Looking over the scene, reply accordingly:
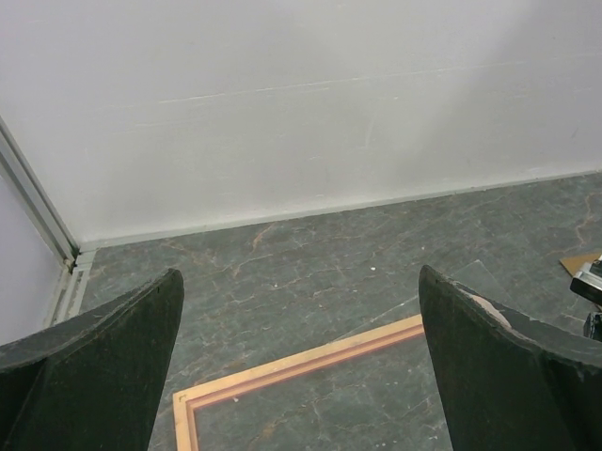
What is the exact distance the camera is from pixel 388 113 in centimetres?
67.7

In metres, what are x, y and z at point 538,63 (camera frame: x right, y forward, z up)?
(0.390, 0.660, 0.267)

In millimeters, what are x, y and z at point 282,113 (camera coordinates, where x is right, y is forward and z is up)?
(-29, 647, 179)

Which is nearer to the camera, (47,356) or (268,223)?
(47,356)

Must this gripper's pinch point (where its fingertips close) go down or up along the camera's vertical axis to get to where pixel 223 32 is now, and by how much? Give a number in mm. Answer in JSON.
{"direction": "up", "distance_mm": 284}

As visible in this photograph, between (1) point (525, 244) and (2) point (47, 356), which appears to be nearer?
(2) point (47, 356)

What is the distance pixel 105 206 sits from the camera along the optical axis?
2.322 ft

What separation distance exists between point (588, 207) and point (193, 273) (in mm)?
711

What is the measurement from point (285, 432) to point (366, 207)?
42.4 centimetres

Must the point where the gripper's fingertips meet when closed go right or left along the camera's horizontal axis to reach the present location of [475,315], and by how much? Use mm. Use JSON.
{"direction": "right", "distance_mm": 43}

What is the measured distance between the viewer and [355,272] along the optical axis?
25.41 inches

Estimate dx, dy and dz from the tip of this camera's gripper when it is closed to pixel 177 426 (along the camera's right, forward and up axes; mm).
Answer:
(-145, 327, -217)

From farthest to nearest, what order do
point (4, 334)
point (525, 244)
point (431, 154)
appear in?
1. point (431, 154)
2. point (525, 244)
3. point (4, 334)

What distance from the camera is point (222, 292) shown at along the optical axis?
632 mm

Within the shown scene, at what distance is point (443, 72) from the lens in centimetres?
64.6

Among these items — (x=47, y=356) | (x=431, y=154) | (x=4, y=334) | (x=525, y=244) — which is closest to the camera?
(x=47, y=356)

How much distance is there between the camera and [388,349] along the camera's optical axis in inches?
21.46

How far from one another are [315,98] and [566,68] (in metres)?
0.43

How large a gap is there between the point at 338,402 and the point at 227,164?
1.355 feet

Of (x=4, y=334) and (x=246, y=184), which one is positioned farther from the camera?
(x=246, y=184)

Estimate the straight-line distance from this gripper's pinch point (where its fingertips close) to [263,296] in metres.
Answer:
0.48

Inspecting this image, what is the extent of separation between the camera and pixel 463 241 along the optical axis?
0.69 metres

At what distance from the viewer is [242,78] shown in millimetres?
602

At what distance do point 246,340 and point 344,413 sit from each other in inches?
6.51

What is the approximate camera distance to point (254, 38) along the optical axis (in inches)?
22.38

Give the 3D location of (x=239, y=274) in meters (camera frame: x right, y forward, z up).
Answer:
(-0.099, 0.656, -0.079)

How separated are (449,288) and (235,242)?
614 millimetres
